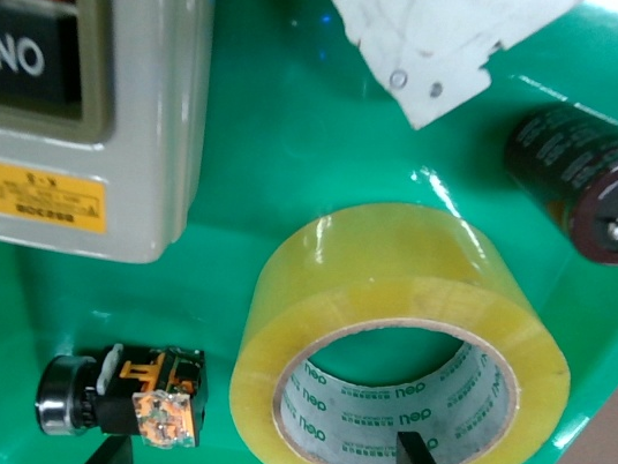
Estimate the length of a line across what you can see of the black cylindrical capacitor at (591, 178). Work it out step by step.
Physical span ≈ 3.1 cm
Endpoints: (565, 234), (617, 125)
Apparent span = √((617 - 565)² + (234 - 125)²) = 121 px
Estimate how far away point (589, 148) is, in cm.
11.1
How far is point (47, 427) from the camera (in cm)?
18.6
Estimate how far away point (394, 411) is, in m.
0.20
